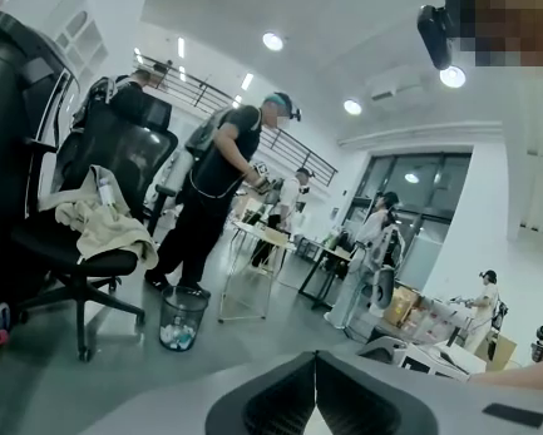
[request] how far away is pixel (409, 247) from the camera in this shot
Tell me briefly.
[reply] Looking through the camera, pixel (409, 247) is about 3771mm away.
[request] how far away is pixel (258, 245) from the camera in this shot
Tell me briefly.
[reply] Looking through the camera, pixel (258, 245) is about 2869mm away.
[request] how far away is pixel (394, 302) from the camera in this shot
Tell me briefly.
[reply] Looking through the camera, pixel (394, 302) is about 2737mm away.
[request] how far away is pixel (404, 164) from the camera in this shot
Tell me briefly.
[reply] Looking through the camera, pixel (404, 164) is about 4921mm away.
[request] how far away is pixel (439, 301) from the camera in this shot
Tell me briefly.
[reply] Looking through the camera, pixel (439, 301) is about 2285mm away.
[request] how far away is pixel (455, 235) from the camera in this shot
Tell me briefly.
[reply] Looking through the camera, pixel (455, 235) is about 2692mm away.
